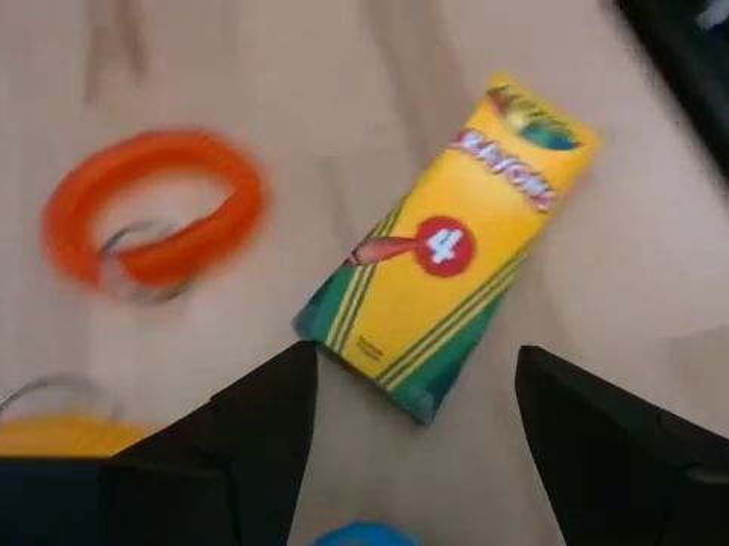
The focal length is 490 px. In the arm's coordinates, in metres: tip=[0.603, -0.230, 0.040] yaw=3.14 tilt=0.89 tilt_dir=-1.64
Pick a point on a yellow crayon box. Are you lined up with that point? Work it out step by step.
Yellow crayon box: pixel (447, 249)
Spot straight below the gripper: (412, 363)
Gap right in the picture ~ 0.009 m
Gap up in the picture ~ 0.027 m
Picture right, in the arm's axes = (cos(yaw), sin(yaw)) = (cos(3.14), sin(3.14)) = (-1.000, 0.002)
Picture up, in the arm's axes = (-sin(yaw), cos(yaw)) = (-0.002, -1.000)
Move = gap right * picture right + gap up * picture up = 0.009 * (-1.000, 0.002) + 0.027 * (-0.002, -1.000) = (-0.009, -0.027) m
Goal = tip + move = (0.603, -0.230) + (-0.009, -0.027) = (0.594, -0.257) m
Distance to move = sqrt((-0.009)**2 + (-0.027)**2) = 0.028 m
Lined up (within 0.02 m)? 0.028 >= 0.02, so no
